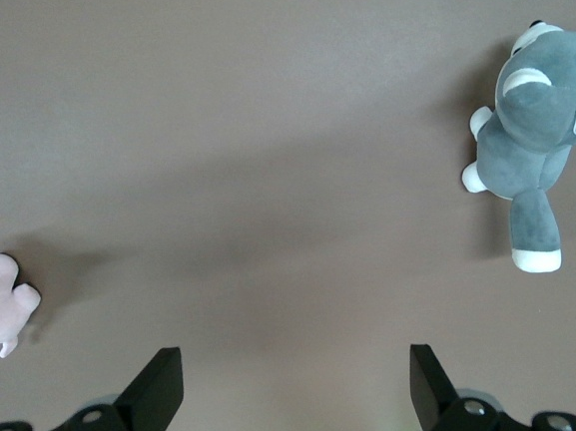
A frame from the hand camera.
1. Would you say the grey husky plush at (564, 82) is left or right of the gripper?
right
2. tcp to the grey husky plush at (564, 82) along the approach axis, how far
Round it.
approx. 21 cm
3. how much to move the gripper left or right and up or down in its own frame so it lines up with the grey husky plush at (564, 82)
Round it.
24 cm to the right, 16 cm up
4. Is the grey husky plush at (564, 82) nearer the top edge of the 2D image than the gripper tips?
yes
